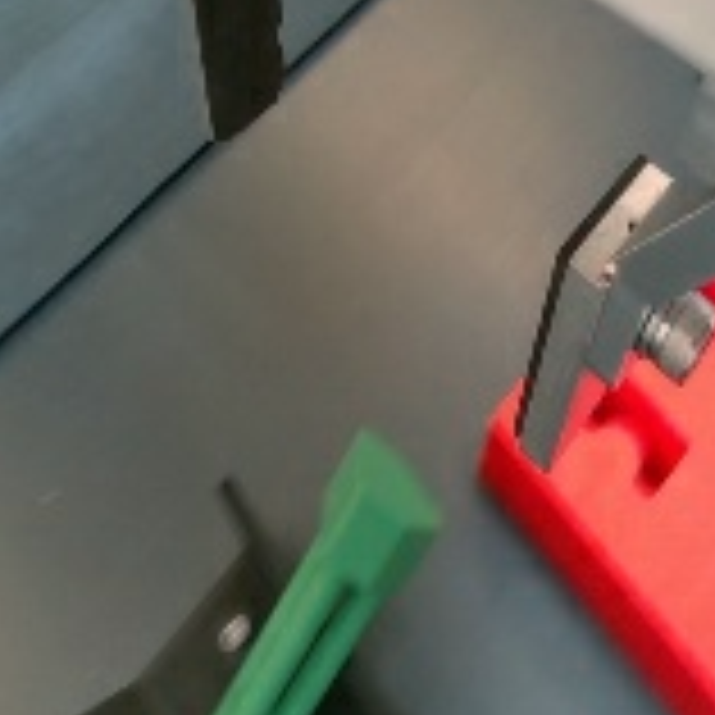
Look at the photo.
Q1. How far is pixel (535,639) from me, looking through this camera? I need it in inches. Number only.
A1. 13.3

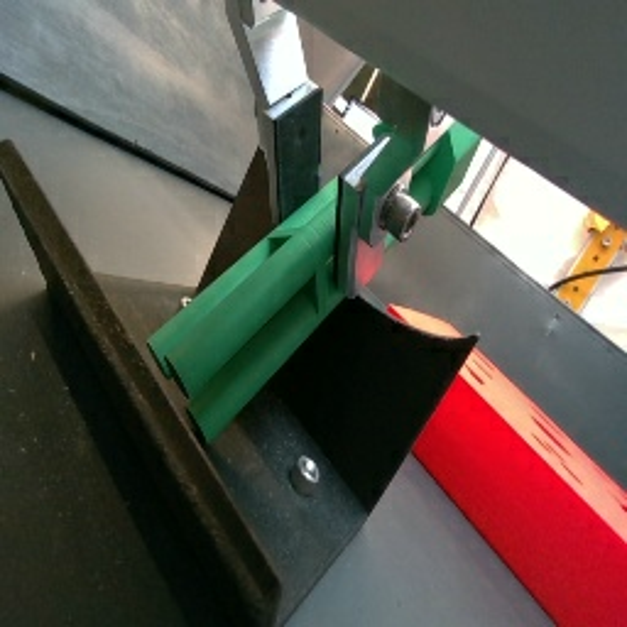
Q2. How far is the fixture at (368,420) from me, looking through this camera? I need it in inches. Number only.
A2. 6.1

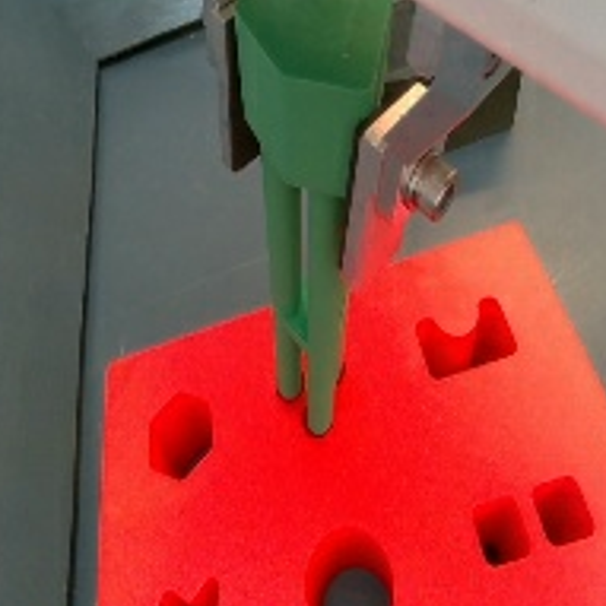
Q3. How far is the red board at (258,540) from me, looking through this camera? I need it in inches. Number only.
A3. 8.4

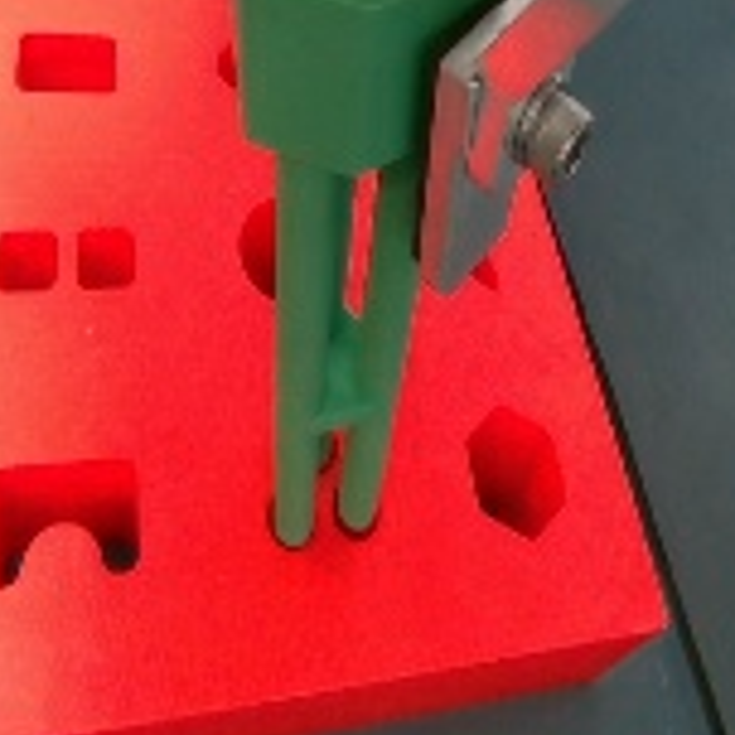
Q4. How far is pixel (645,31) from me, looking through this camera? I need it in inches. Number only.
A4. 14.2

